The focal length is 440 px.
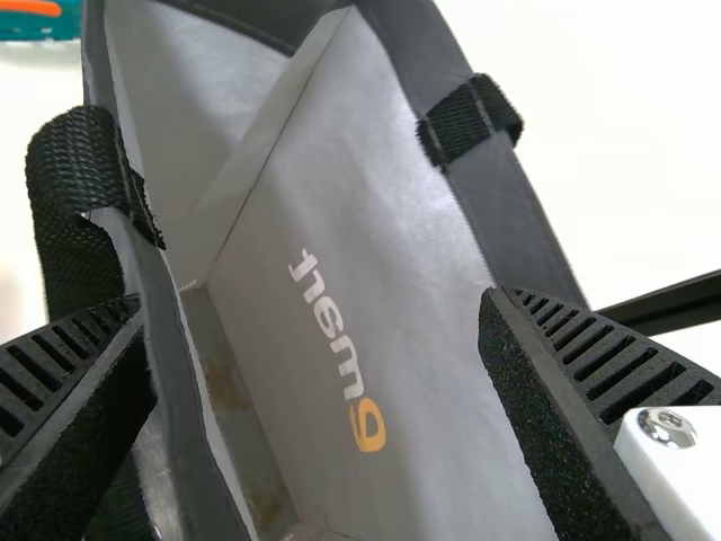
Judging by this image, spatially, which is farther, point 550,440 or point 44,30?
point 44,30

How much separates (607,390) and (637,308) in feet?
1.494

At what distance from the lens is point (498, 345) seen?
103mm

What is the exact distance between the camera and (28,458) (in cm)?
6.2

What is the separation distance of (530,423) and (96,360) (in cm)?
8.4

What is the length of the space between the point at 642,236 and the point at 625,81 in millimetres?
152

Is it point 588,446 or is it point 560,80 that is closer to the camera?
point 588,446

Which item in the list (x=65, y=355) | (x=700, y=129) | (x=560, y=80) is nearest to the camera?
(x=65, y=355)

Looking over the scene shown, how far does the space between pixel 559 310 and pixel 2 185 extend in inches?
20.42

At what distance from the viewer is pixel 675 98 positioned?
394 mm

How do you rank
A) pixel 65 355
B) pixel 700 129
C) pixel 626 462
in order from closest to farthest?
pixel 626 462 < pixel 65 355 < pixel 700 129

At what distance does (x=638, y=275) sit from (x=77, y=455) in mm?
514

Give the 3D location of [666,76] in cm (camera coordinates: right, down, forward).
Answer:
(27.5, -17.5, 39.5)

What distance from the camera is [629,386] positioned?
0.075 meters

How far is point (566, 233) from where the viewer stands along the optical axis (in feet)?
1.675

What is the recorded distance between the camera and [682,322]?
42.9cm

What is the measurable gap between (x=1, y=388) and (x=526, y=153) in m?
0.538

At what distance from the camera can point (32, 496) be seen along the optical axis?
61 millimetres

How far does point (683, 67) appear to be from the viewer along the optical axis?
38.4 centimetres

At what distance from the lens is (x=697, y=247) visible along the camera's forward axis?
16.07 inches

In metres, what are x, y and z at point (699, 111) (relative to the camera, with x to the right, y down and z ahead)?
(0.295, -0.139, 0.383)

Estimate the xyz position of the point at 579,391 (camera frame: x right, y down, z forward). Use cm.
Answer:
(3.8, 2.1, 7.6)

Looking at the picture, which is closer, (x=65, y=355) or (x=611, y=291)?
(x=65, y=355)
